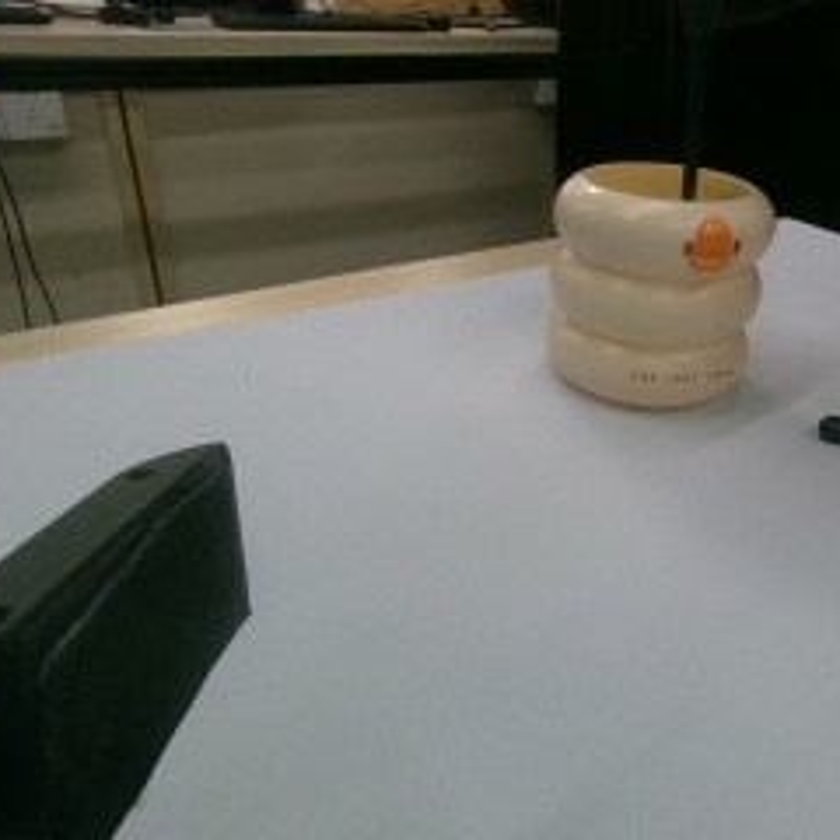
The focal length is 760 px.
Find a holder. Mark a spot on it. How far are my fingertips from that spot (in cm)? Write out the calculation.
Where the fingertips would meet: at (589, 471), depth ≈ 11.4 cm
Holder: at (659, 288), depth ≈ 33.5 cm
Ahead = object depth - fingertip depth = 33.5 - 11.4 = 22.1 cm
Right of the fingertips ≈ 5.0 cm
Down from the fingertips ≈ -6.6 cm
Total distance = sqrt(ahead^2 + right^2 + down^2) = sqrt(22.1^2 + 5.0^2 + (-6.6)^2) = 23.6 cm
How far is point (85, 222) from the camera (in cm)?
133.4
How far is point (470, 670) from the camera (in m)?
0.224
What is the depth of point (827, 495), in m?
0.313
